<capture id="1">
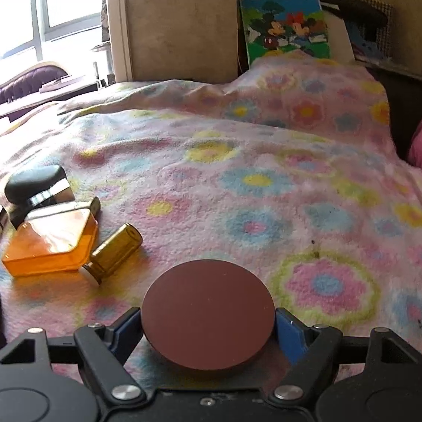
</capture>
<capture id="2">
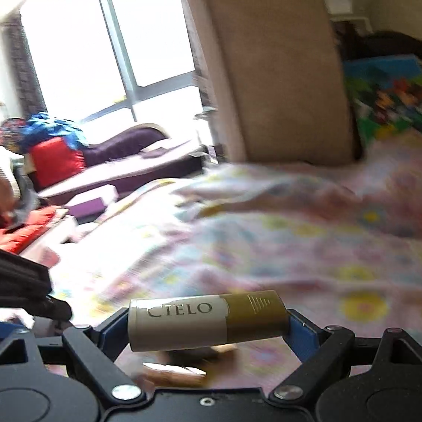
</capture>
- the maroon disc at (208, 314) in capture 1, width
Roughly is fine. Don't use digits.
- Six centimetres.
